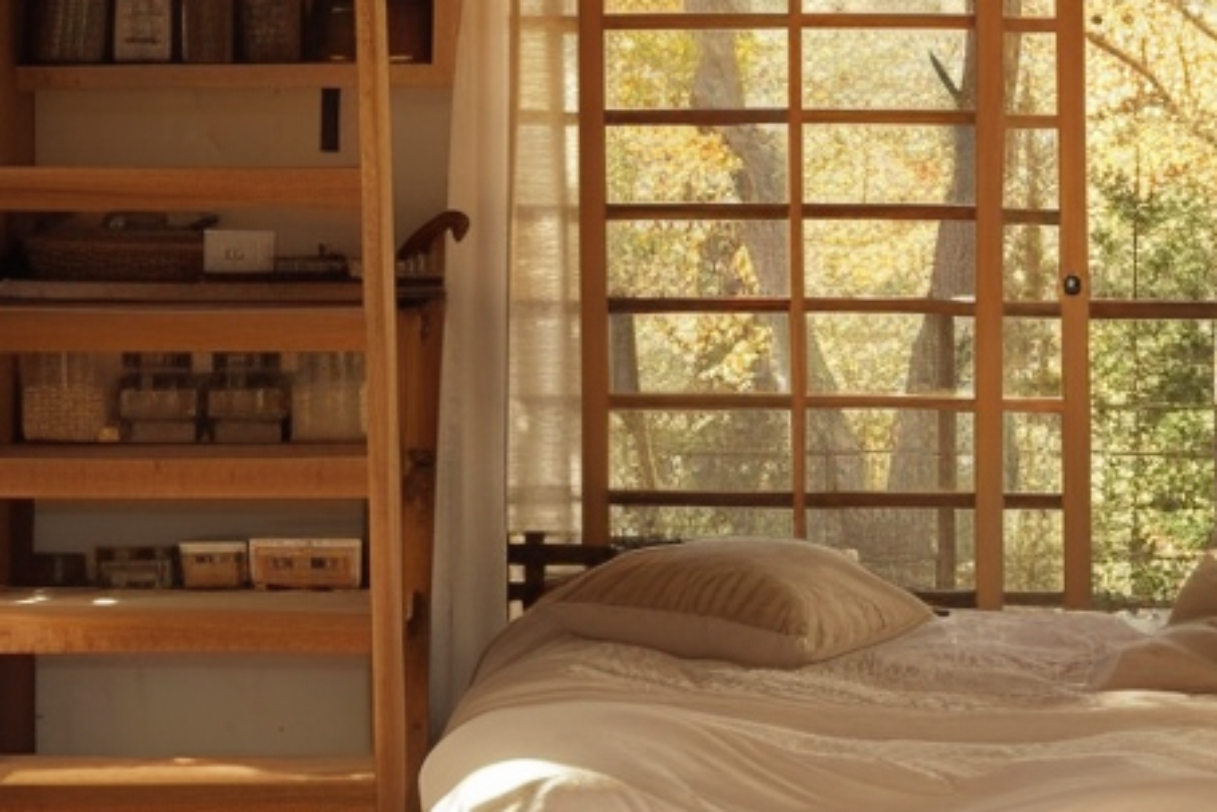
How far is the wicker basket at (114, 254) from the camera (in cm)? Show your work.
Edge pixels: (20, 250), (203, 250)
Real size ~ 34.1 cm
Size in the image = 203 - 20 = 183 px
Focal length ~ 2590 px
Distance = focal length * real size / size in the image = 2590 * 34.1 / 183 = 482.6 cm
